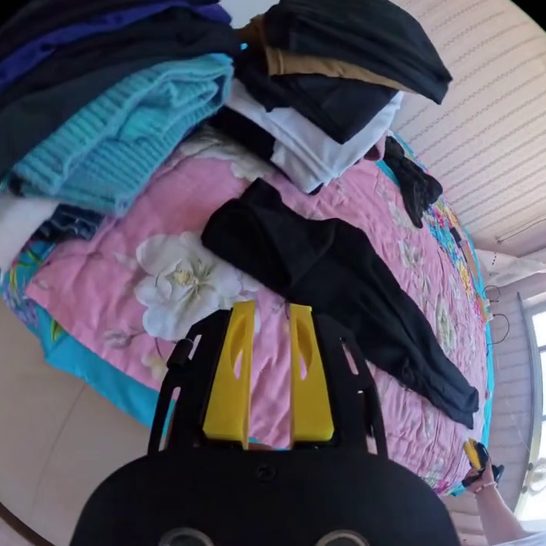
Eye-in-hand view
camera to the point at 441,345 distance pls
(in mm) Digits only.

545

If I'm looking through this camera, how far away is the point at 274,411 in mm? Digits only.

238

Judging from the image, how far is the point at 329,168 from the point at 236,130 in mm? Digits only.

180

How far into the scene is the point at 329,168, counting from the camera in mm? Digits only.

324

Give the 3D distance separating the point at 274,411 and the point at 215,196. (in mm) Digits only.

297

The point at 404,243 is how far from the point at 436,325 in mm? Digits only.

288

